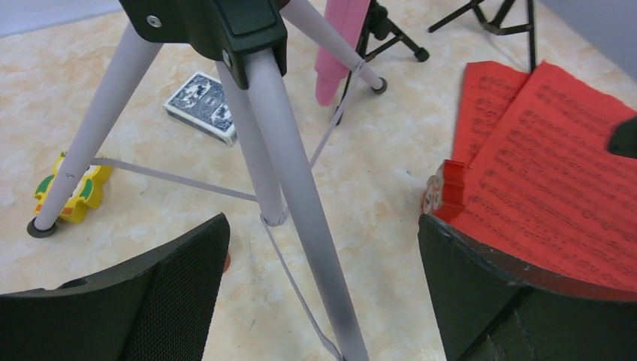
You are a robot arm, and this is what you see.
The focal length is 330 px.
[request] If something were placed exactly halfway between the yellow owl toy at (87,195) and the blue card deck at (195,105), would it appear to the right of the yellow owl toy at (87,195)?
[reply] yes
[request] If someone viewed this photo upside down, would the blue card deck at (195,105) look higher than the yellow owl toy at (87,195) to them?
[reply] no
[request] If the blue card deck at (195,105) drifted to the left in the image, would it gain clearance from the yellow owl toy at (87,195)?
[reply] no
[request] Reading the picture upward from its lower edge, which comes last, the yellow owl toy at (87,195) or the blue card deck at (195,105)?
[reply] the blue card deck
